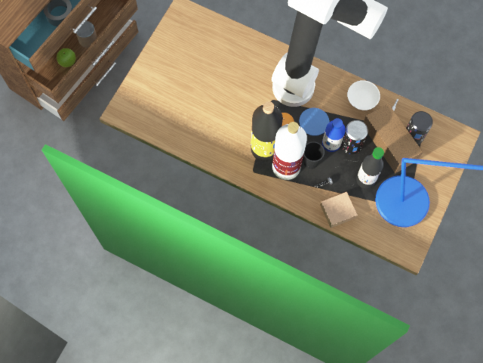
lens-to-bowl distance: 2.5m.
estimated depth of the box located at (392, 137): 2.4m.
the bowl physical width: 0.1m.
